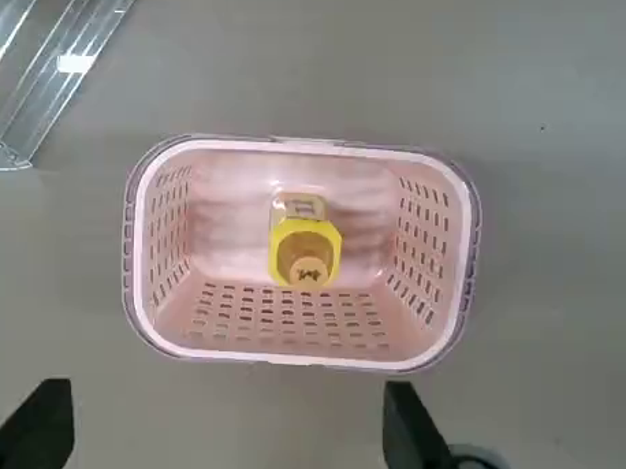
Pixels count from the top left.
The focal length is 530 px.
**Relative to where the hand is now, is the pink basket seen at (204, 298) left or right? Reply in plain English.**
The pink basket seen at (204, 298)? left.

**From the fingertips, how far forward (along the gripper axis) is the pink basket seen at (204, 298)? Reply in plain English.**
About 41.0 cm along the axis.

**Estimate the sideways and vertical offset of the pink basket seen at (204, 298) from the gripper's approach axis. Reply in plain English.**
It's 5.8 cm to the left and 9.1 cm down.

